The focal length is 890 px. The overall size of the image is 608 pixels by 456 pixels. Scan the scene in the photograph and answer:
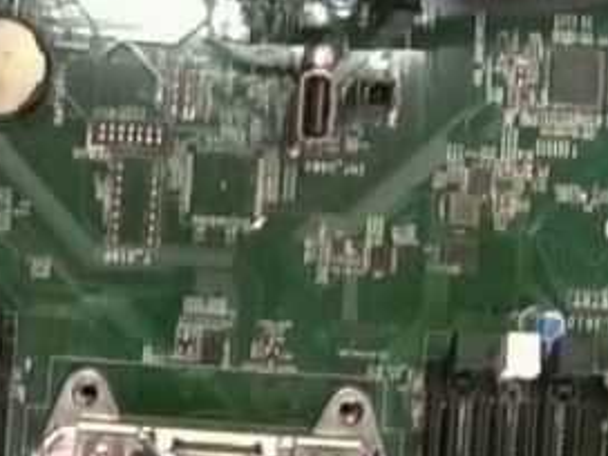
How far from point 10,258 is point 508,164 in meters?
0.108

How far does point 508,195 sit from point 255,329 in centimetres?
6.1

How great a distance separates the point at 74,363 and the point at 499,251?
0.307ft

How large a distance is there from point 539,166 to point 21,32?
11.3 centimetres

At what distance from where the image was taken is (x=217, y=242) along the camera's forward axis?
0.188 metres

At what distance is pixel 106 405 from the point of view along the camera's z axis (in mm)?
180

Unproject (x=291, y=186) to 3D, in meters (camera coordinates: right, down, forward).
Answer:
(-0.003, -0.009, 0.192)

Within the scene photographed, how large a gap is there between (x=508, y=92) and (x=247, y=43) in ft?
0.188

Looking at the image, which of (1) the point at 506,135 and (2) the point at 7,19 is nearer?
(2) the point at 7,19

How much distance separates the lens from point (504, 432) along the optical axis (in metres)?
0.191

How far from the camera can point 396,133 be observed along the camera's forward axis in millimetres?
196

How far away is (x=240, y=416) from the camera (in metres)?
0.185

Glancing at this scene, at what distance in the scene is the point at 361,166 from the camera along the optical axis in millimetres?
194

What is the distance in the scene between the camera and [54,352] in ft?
0.591

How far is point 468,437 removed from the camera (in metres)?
0.190

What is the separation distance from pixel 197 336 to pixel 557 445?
0.257 feet

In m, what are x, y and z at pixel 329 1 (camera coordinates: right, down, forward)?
(0.005, -0.048, 0.195)

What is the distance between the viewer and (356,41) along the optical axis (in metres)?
0.196

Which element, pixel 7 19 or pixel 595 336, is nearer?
pixel 7 19

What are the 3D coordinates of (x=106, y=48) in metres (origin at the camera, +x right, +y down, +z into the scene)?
(-0.042, -0.038, 0.188)
